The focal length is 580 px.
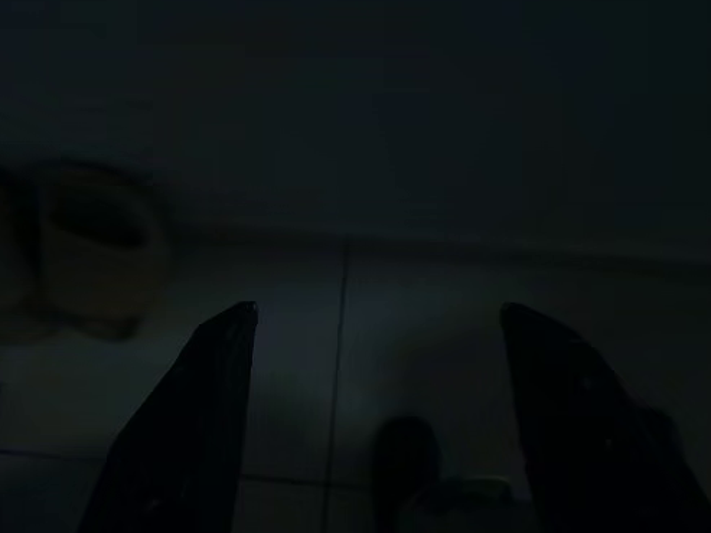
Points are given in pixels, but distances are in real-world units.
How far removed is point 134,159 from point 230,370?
38.8cm

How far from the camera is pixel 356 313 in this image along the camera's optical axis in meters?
0.659

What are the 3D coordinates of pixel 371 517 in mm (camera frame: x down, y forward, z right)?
(271, 624, 17)

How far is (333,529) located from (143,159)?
16.94 inches

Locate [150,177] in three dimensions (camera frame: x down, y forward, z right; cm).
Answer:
(-7.2, 46.2, -16.6)

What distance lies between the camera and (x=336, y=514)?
2.035ft

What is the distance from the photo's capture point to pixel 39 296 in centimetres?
51.4

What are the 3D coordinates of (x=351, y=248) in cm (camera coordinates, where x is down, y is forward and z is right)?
(-2.1, 67.0, -0.5)

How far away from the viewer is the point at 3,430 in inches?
24.38

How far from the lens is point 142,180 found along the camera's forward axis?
466 millimetres

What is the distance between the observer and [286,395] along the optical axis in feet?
2.098

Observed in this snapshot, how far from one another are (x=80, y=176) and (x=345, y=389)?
0.354 m

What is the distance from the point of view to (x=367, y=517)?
0.623m

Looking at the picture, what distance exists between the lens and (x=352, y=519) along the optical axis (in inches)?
24.42

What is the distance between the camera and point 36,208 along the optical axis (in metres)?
0.480
